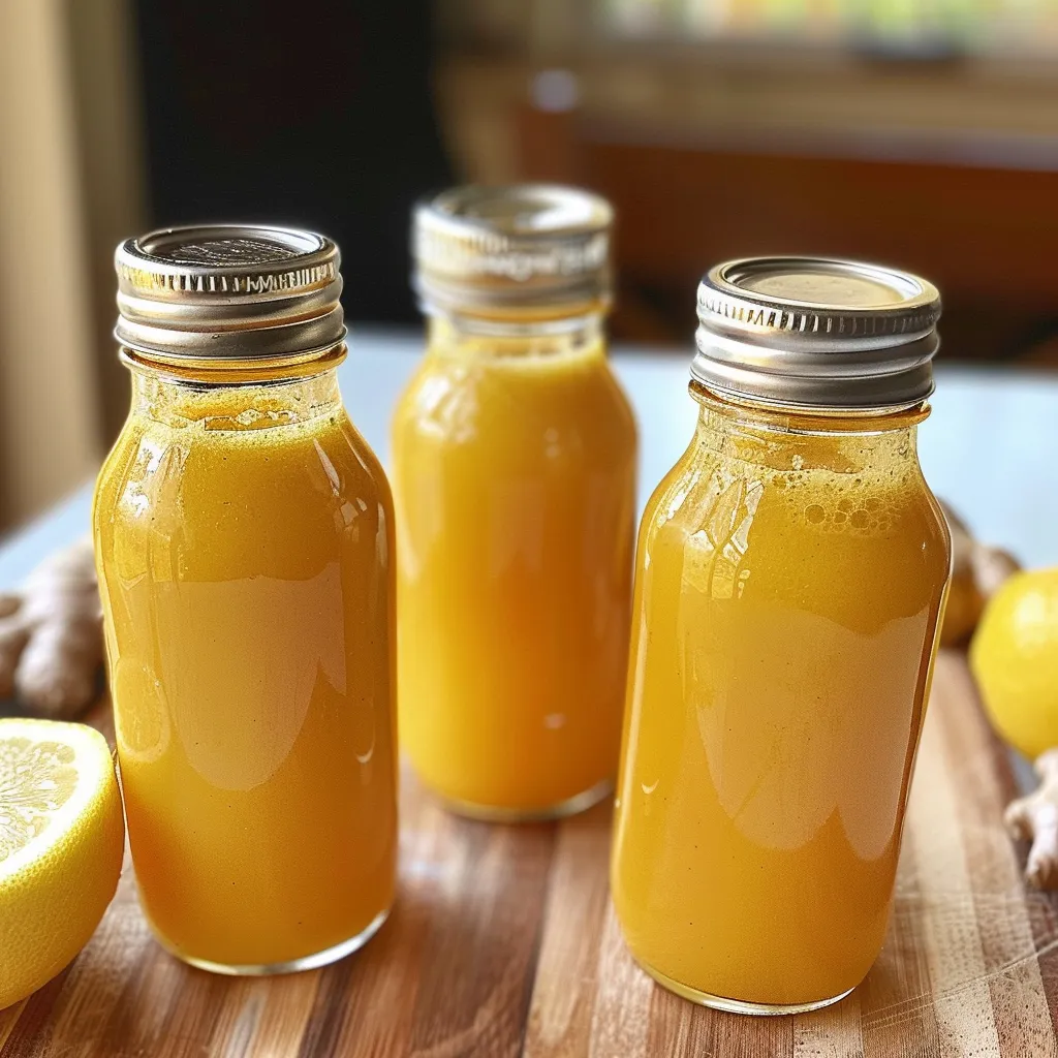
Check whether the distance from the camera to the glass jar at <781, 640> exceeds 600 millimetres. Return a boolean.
false
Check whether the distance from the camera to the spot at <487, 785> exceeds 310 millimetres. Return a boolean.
true
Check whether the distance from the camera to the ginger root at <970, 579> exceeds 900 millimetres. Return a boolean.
false
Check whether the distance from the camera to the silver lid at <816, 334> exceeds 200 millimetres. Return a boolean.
true
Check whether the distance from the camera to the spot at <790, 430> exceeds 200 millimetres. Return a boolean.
true
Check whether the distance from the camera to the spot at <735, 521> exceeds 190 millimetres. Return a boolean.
true
